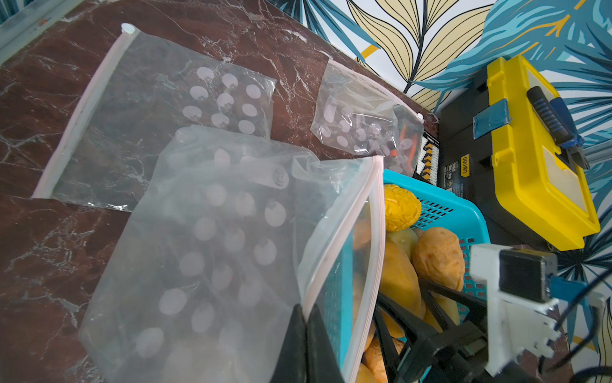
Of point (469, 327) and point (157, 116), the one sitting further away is point (157, 116).
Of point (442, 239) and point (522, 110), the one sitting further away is point (522, 110).
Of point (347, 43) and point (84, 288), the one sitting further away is point (347, 43).
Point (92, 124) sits 26.3 centimetres from the camera.
